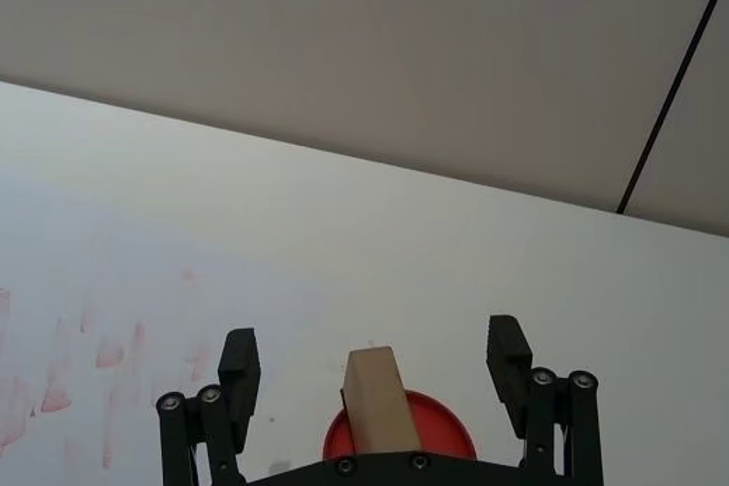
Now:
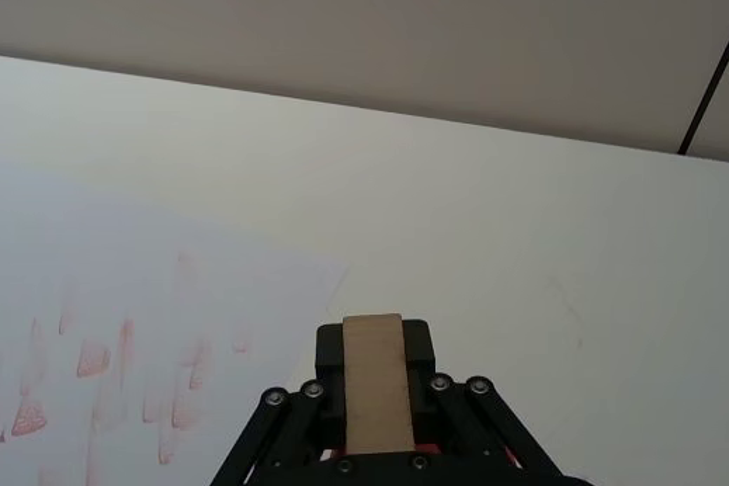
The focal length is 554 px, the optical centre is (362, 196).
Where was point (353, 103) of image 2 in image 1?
[341, 151]
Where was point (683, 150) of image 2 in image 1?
[621, 210]
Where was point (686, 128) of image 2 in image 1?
[622, 191]
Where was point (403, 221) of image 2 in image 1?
[380, 255]
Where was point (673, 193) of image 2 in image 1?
[610, 245]
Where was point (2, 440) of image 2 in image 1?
[32, 414]
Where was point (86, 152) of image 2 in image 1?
[106, 179]
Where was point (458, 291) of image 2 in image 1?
[422, 316]
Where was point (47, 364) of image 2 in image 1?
[70, 355]
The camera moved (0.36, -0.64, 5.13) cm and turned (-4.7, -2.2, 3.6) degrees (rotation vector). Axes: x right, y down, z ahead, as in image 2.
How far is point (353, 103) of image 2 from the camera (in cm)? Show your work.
Same point in image 1: (341, 151)
Lens distortion: small
Corrected for the turn = (341, 151) rotated by (4.7, 2.2, -3.6) degrees = (358, 106)
Parallax in x = 358 − 353 = 5 px, too small to triangulate
Estimated depth ≈ 39.7 cm
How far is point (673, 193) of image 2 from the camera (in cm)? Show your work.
Same point in image 1: (610, 245)
Lens distortion: small
Corrected for the turn = (610, 245) rotated by (4.7, 2.2, -3.6) degrees = (636, 183)
Parallax in x = 636 − 673 = -37 px
Pixels from centre = 636 − 362 = 274 px
Depth = (focal length × move right − pixels from centre × move ahead) ÷ parallax = (554 × 0.36 − 274 × 5.13) ÷ (-37) = (199.44 − 1405.62) ÷ (-37) = -1206.18 ÷ (-37) = 32.6 cm
